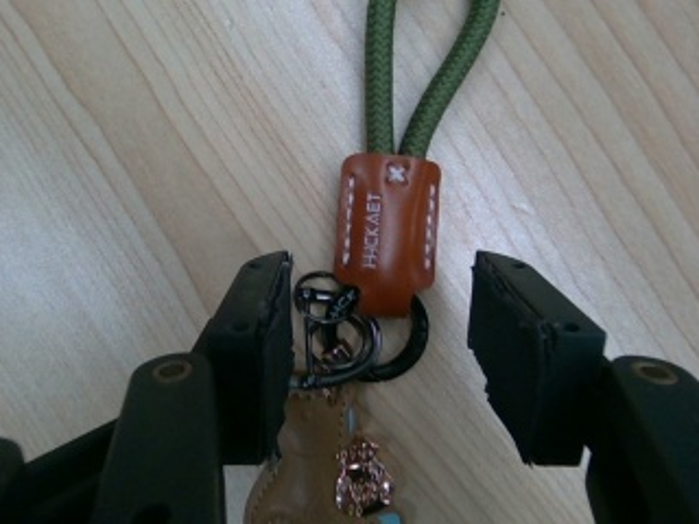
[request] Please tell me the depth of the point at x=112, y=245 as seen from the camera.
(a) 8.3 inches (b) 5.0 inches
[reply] (b)
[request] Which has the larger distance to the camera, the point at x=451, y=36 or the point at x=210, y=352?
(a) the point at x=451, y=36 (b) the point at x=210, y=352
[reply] (a)
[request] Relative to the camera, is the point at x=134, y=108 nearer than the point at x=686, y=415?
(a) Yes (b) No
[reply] (b)
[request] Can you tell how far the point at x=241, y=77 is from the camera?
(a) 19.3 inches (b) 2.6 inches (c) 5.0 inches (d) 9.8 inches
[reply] (c)
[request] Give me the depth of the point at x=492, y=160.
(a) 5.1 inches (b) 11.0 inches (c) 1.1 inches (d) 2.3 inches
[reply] (a)
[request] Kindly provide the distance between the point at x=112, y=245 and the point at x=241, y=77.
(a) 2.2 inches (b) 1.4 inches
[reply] (a)
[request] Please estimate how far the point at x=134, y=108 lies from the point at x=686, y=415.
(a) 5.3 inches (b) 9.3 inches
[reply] (a)
